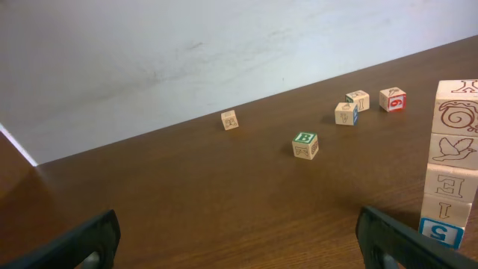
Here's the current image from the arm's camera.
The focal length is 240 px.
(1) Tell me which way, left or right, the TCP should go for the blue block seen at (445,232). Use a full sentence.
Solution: To reach the blue block seen at (445,232), the hand has to go right.
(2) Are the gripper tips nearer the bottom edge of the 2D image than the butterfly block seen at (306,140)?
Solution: Yes.
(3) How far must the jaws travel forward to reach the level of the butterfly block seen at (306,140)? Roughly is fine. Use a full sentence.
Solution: The forward distance from the fingertips along the tool axis to the butterfly block seen at (306,140) is 26 cm.
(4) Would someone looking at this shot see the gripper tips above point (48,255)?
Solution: Yes.
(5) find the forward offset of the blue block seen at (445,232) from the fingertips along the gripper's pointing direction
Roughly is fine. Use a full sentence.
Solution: The axial distance from the jaws to the blue block seen at (445,232) is 9 cm.
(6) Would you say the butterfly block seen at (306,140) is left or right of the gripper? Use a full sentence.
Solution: With respect to the fingers, the butterfly block seen at (306,140) is located on the right.
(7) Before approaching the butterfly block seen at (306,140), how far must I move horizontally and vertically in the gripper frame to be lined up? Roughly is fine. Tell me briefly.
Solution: Shift 10 cm right and 10 cm down.
